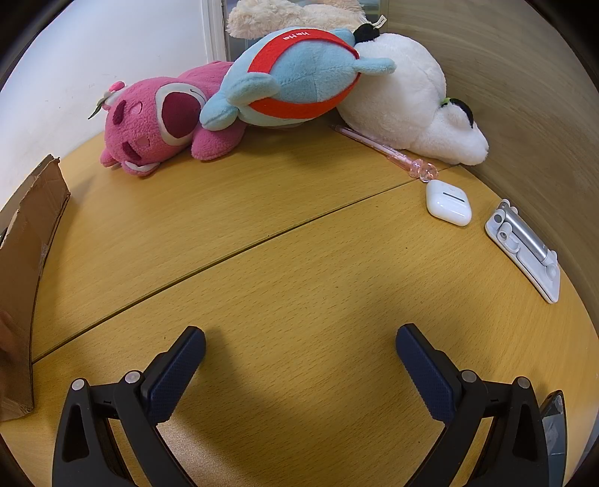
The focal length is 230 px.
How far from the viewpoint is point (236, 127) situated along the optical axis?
22.2 centimetres

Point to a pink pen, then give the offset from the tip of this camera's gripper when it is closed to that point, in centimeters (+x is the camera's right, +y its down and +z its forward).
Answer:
(382,150), offset (9.8, -16.0, 10.1)

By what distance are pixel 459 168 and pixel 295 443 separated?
0.329m

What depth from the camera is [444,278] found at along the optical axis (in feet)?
0.453

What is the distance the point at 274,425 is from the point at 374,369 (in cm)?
5.8

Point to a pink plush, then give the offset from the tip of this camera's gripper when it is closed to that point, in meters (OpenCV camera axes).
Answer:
(157,124), offset (-0.147, -0.179, 0.053)

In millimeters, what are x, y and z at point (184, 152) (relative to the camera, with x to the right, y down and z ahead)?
(-142, -136, 248)

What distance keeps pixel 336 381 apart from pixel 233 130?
25.1 centimetres

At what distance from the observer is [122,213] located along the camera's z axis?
18.5 centimetres

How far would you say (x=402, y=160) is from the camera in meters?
0.214

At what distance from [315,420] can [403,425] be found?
4.6 centimetres

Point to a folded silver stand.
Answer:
(524, 249)

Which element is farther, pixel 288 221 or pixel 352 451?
pixel 288 221

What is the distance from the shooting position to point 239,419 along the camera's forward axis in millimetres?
92

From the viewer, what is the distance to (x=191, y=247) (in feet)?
0.511

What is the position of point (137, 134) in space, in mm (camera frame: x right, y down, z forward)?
(-171, -134, 179)

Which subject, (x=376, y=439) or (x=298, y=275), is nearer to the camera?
(x=376, y=439)

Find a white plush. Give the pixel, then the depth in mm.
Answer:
(404,97), 177 mm

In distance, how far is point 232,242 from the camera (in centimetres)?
15.7

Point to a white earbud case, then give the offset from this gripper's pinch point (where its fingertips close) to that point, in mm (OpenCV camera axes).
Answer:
(448,203), offset (129, -84, 33)

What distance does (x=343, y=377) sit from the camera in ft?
0.346

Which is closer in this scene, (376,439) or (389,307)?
(376,439)
